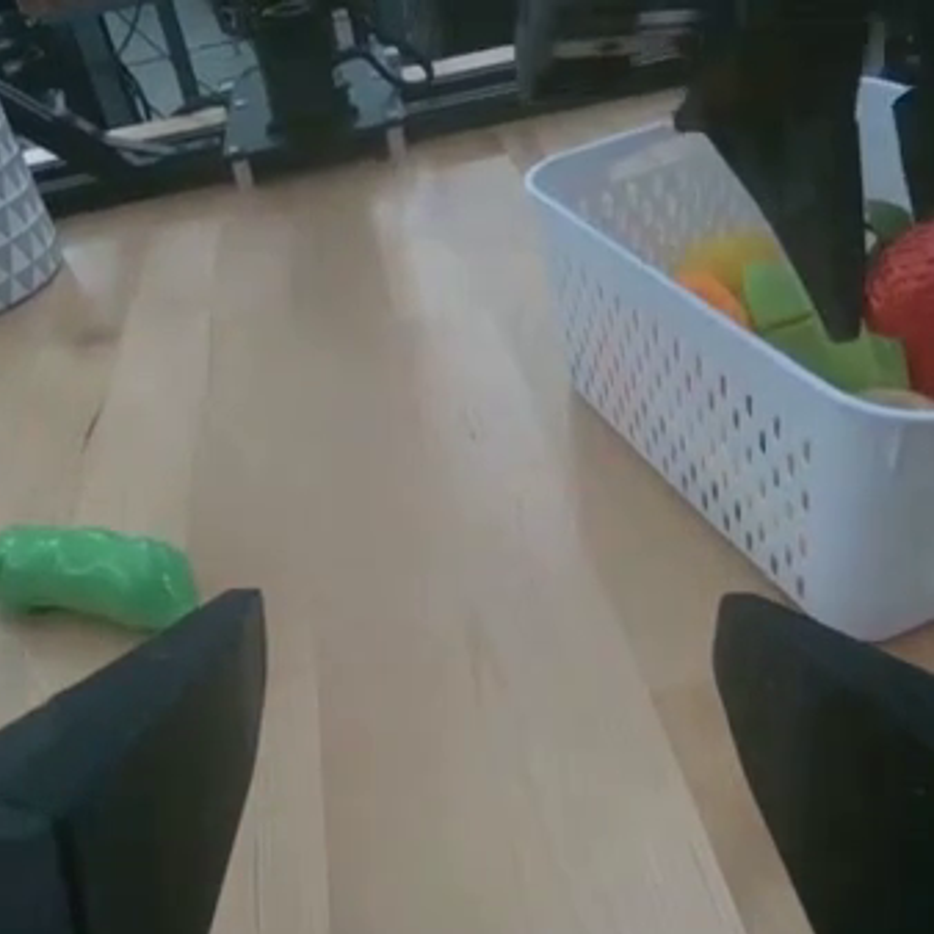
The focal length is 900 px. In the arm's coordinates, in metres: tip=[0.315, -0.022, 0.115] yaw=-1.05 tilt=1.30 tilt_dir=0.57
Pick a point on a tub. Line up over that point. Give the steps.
Tub: pixel (725, 421)
Where the gripper would land: below the image
Error right in the image ≈ 0.069 m
Error up in the image ≈ 0.144 m
Image right, in the arm's axes = (cos(yaw), sin(yaw)) = (cos(-1.05), sin(-1.05)) = (0.498, -0.867)
Image up, in the arm's axes = (-sin(yaw), cos(yaw)) = (0.867, 0.498)
Move = error right × image right + error up × image up = 0.069 × (0.498, -0.867) + 0.144 × (0.867, 0.498) = (0.159, 0.012) m
Goal = tip + move = (0.315, -0.022) + (0.159, 0.012) = (0.474, -0.010) m
Distance to move = √(0.159² + 0.012²) = 0.159 m
Lined up already (within 0.02 m)? 0.159 ≥ 0.02, so no
